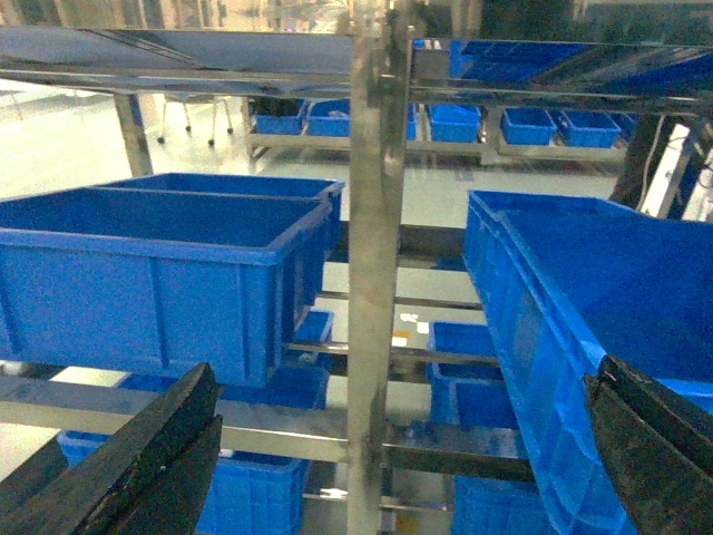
The distance from the camera to the spot at x=89, y=313 is 51.0 cm.
The spot at x=377, y=312 has a depth from the camera of 38.1 cm.
The estimated depth of the spot at x=609, y=431 from the camera is 9.0 cm.
The depth of the spot at x=192, y=450 is 8.8 cm.
